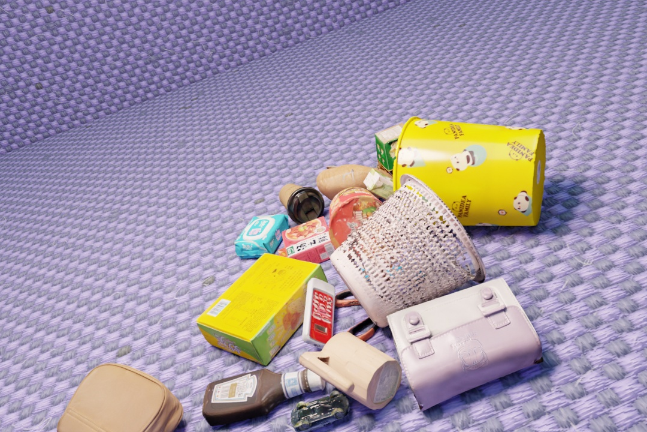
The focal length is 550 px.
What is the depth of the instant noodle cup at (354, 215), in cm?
115.6
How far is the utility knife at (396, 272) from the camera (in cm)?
105.1
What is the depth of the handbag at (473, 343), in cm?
82.5
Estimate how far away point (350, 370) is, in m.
0.781
